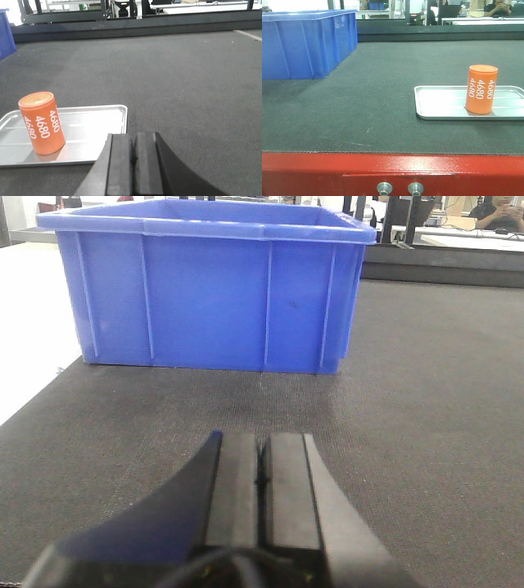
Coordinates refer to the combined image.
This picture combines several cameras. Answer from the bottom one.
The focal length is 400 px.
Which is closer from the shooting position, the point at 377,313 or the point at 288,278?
the point at 288,278

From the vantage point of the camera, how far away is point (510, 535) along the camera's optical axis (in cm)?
27.4

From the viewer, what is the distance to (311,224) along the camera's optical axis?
0.77 meters

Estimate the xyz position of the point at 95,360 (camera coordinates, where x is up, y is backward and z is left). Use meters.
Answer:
(0.016, -0.488, 0.187)

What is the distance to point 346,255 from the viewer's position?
428mm

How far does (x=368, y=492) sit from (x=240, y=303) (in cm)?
24.4

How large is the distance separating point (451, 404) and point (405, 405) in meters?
0.05

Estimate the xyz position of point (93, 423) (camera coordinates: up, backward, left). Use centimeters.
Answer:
(-4.6, -37.5, 14.7)

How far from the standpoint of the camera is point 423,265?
1.00m

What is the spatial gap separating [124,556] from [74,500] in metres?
0.26

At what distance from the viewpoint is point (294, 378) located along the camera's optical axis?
0.48m

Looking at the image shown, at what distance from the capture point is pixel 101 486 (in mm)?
299

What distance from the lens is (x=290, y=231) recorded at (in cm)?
40.9

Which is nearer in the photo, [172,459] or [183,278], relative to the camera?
[172,459]

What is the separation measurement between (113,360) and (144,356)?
0.04 meters

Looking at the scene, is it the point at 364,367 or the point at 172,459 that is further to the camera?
the point at 364,367

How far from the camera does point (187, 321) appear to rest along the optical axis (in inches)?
18.20
